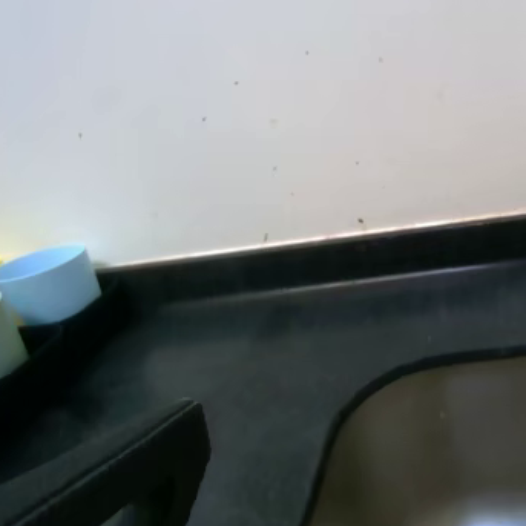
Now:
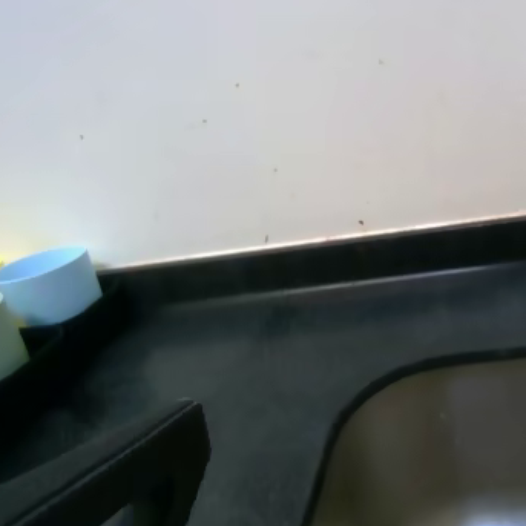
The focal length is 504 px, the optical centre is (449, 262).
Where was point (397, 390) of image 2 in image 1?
[397, 389]
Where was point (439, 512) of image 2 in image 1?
[439, 511]
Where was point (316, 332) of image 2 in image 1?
[316, 330]
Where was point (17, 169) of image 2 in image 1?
[16, 167]
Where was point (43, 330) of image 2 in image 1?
[42, 329]
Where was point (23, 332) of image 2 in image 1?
[22, 330]
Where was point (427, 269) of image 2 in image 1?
[426, 267]
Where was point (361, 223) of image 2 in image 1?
[360, 221]
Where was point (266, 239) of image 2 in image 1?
[265, 238]
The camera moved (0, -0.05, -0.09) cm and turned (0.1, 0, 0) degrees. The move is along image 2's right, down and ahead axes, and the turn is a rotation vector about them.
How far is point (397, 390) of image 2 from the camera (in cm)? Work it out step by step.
In image 1: (397, 389)
Lens distortion: small
Corrected for the turn = (397, 389) rotated by (-0.1, 0, 0) degrees = (397, 390)
Parallax in x = 397 - 397 = 0 px, too small to triangulate
Depth by eye ≈ 38.9 cm
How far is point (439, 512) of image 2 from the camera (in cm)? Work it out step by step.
In image 1: (439, 511)
Lens distortion: small
Corrected for the turn = (439, 511) rotated by (-0.1, 0, 0) degrees = (439, 512)
Parallax in x = 439 - 439 = 0 px, too small to triangulate
Depth by eye ≈ 42.9 cm
